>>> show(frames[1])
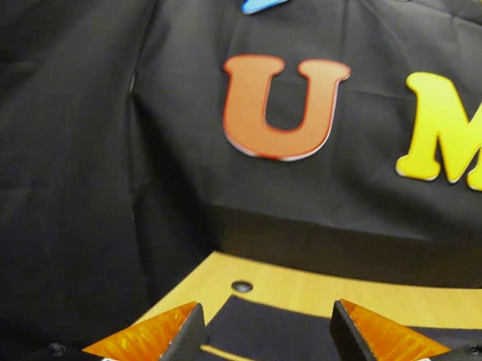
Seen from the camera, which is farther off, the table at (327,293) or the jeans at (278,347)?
table
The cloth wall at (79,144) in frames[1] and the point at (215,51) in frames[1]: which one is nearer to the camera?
cloth wall at (79,144) in frames[1]
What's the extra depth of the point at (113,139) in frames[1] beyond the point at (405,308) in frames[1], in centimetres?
21.2
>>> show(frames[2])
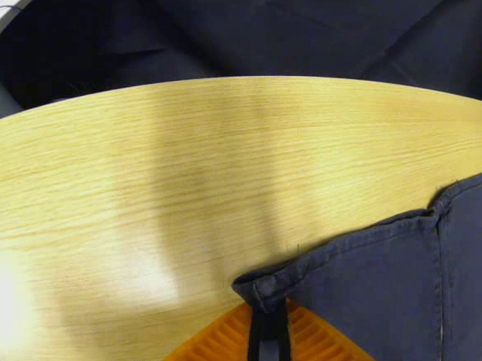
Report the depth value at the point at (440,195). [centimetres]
19.2
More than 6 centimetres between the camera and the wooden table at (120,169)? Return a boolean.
True
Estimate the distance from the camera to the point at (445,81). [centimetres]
42.0
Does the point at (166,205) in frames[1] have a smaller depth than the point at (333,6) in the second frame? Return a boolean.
False
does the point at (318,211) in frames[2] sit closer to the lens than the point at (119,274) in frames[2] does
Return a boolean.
False
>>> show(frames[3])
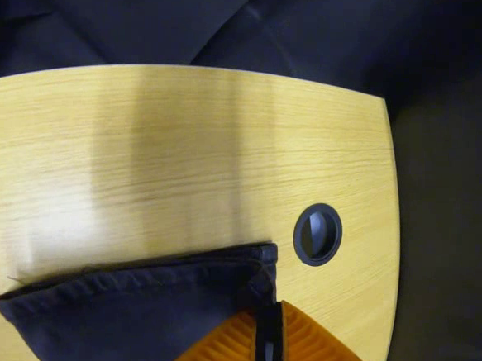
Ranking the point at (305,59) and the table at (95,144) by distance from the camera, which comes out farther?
point at (305,59)
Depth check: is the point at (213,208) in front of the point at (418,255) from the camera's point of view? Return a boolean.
True
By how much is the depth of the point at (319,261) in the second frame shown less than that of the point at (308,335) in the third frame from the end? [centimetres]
21.6
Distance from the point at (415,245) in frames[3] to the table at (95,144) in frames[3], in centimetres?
32.4
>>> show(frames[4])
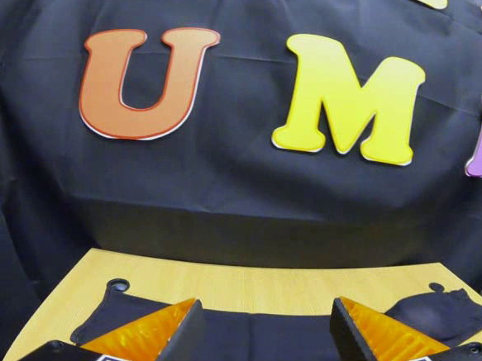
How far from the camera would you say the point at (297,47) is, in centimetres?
50.2
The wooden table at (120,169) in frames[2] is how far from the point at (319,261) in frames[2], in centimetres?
12.9
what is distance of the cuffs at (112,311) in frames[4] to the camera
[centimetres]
39.6
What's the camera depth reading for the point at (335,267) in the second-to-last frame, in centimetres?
21.4
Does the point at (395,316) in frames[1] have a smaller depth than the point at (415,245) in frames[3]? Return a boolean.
False
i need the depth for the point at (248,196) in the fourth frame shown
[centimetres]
57.8
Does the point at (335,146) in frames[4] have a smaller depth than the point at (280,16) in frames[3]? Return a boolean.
False
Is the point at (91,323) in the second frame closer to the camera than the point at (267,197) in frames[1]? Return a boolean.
True
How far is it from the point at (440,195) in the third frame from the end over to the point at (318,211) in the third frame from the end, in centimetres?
13.8
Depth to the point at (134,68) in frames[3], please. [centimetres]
14.1
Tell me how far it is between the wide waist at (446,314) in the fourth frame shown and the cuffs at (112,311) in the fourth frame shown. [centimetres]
70.9
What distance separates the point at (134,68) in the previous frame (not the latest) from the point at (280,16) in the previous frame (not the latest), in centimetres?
31.6
